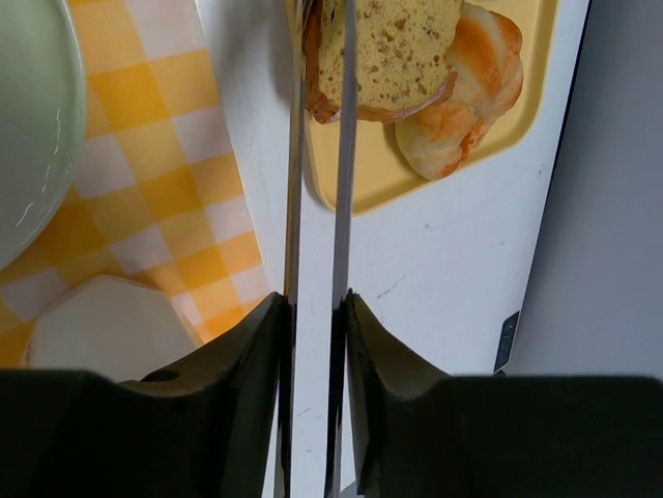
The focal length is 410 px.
Operator: how far is the seeded bread slice off the gripper centerline, left or right?
a. right: 42 mm
b. left: 42 mm
Robot: a. right: 42 mm
Operator: how far is the yellow tray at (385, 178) off the gripper centerline, left or right?
a. left: 45 mm
b. right: 45 mm
Robot: b. right: 45 mm
Operator: how far is the bread roll at (436, 139) off the gripper centerline, left or right?
a. left: 71 mm
b. right: 71 mm
Robot: b. right: 71 mm
Operator: Please tell me the depth of the yellow tray as seen from the camera.
a. 201 mm
b. 298 mm
Robot: b. 298 mm
Operator: How far forward along the gripper's pointing direction does the bread roll at (436, 139) sit relative to the gripper's fingertips?
a. 71 mm
b. 136 mm
c. 37 mm
Robot: b. 136 mm
